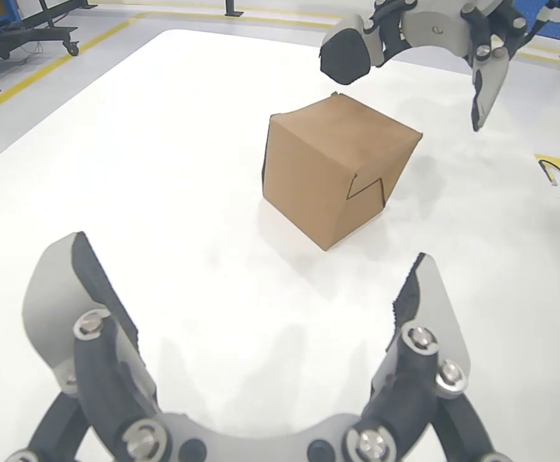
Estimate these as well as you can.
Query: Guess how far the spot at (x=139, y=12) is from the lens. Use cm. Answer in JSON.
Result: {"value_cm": 277.4}
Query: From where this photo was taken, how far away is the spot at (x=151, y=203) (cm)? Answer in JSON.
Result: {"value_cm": 26.6}
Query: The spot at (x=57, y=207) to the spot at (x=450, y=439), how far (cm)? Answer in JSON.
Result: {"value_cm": 30.7}
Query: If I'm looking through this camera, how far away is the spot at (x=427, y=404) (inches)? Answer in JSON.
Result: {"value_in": 2.9}
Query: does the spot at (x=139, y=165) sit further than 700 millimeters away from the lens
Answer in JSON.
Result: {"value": false}
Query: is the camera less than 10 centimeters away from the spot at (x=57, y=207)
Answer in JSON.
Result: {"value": false}
